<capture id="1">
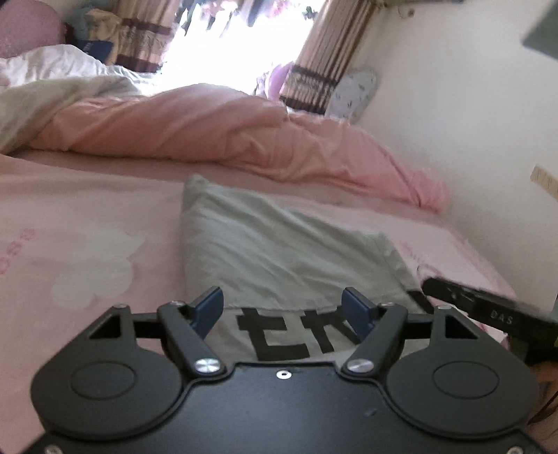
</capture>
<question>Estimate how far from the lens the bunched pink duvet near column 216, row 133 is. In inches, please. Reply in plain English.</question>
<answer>It's about 20.7 in away.</answer>
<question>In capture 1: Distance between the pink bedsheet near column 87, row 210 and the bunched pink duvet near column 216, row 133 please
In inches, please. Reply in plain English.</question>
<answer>Straight line: 13.1 in.</answer>
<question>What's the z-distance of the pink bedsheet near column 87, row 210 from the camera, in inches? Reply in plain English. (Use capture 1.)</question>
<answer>Roughly 10.7 in.</answer>
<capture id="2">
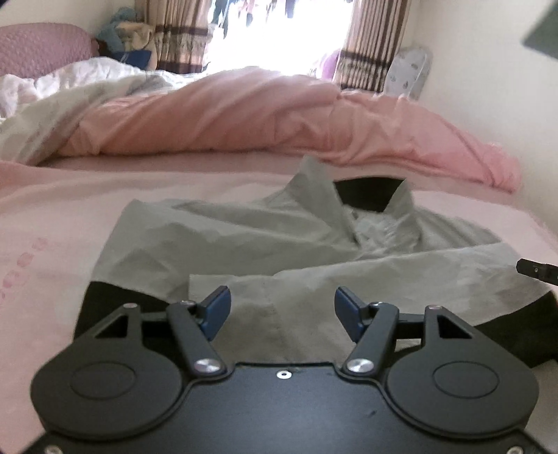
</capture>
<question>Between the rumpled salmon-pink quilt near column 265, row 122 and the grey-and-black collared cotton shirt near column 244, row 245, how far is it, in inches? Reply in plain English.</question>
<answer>Around 13.0 in, point to point.</answer>
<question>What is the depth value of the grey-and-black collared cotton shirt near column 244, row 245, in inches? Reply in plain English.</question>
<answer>Around 8.7 in.</answer>
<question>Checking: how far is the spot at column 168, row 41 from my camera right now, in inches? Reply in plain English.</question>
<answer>It's about 57.5 in away.</answer>
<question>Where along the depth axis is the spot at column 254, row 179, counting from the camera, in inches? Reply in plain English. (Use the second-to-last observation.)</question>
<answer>Depth: 22.7 in.</answer>
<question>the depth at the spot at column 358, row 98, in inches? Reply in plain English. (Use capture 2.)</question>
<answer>The camera is 25.0 in from the spot at column 358, row 98.</answer>
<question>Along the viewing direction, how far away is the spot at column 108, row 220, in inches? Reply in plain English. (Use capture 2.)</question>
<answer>Roughly 10.0 in.</answer>
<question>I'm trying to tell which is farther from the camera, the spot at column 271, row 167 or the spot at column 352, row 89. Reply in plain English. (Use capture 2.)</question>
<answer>The spot at column 352, row 89 is more distant.</answer>
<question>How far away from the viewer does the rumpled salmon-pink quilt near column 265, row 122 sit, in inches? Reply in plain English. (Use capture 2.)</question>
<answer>Somewhere near 18.5 in.</answer>
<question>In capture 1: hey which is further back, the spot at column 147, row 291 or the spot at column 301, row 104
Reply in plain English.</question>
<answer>My answer is the spot at column 301, row 104.</answer>
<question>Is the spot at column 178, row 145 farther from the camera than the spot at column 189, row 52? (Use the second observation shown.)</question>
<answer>No</answer>
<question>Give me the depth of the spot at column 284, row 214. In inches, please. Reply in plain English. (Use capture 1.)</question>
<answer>The depth is 12.5 in.</answer>
